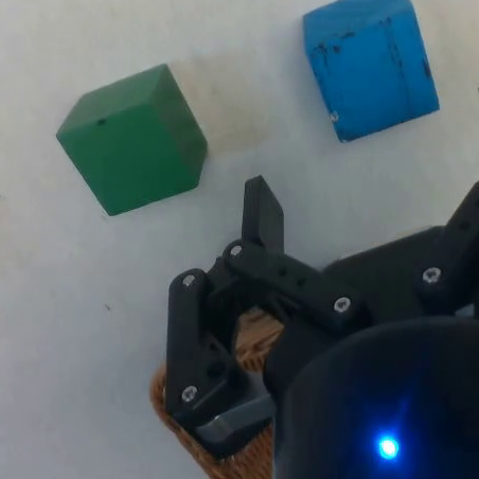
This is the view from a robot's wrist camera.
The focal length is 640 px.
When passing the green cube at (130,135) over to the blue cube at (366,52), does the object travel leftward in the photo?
no
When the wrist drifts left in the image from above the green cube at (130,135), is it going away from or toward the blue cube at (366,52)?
away from
